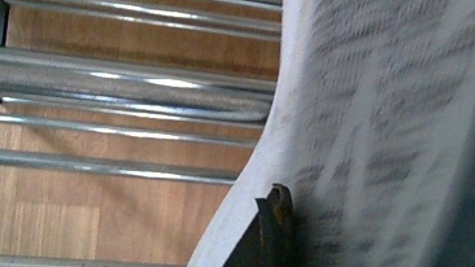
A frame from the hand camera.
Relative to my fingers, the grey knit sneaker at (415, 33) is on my right.
